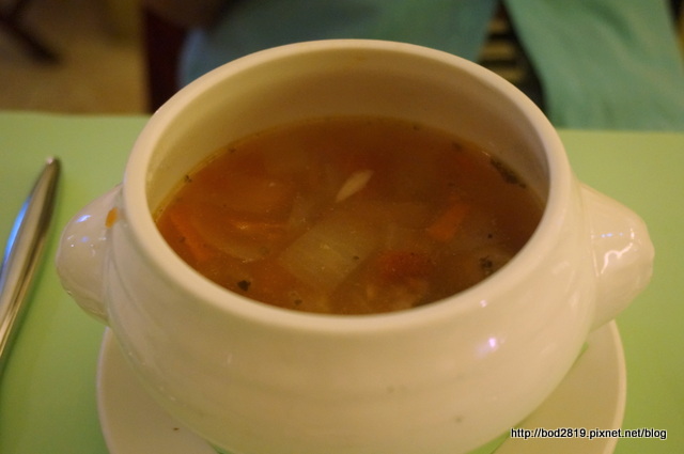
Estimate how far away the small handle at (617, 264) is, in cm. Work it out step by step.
Edges: (584, 184), (597, 327)
Physical size ≈ 4.1 cm
Size in the image = √((597 − 584)² + (327 − 184)²) = 144 px
Focal length ≈ 870 px
Depth = focal length × physical size / size in the image = 870 × 4.1 / 144 = 24.8 cm
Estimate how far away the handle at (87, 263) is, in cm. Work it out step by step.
Edges: (117, 186), (105, 323)
Physical size ≈ 3.9 cm
Size in the image = √((117 − 105)² + (323 − 186)²) = 138 px
Depth = focal length × physical size / size in the image = 870 × 3.9 / 138 = 24.6 cm
